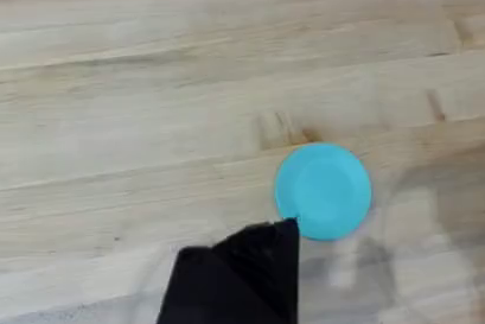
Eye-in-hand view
is the turquoise plate over 0.082m wide
(A) Yes (B) No

A

What's the z-distance of the table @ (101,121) from the camera?
(A) 0.498m (B) 0.833m (C) 1.391m

A

